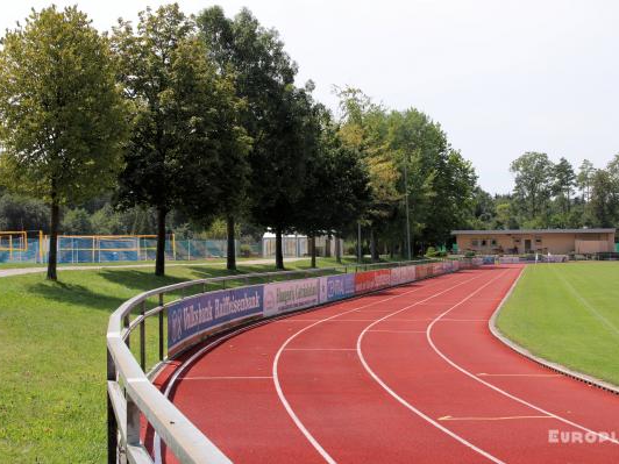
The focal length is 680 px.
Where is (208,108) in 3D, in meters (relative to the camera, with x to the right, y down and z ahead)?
(-4.90, -6.00, 33.13)

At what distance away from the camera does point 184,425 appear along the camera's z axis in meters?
2.30

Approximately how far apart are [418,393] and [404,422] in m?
2.22

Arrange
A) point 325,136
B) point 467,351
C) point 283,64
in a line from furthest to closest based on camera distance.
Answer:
point 325,136, point 283,64, point 467,351

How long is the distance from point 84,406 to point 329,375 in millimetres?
5692

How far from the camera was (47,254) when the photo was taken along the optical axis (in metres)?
43.5

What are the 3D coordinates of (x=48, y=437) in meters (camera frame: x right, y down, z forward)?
(-3.04, 2.40, 7.94)

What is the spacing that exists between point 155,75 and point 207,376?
75.0 feet

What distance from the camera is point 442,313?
92.1 feet

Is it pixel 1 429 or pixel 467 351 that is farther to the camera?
pixel 467 351

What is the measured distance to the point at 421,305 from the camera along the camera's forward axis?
31696mm

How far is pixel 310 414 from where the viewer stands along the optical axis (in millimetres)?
10454

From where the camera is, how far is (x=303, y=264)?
187 ft

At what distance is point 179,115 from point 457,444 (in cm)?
2603

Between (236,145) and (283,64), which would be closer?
(236,145)

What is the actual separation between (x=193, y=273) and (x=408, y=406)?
27.6 m

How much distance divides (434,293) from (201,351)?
81.1 ft

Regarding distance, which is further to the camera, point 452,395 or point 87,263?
point 87,263

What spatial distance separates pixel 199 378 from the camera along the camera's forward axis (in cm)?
1316

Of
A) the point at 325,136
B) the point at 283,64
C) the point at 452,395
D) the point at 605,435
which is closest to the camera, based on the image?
the point at 605,435

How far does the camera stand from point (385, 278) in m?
42.3

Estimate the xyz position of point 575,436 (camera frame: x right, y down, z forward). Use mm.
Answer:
(3689, 2841, 9372)

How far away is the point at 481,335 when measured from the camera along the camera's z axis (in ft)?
68.7
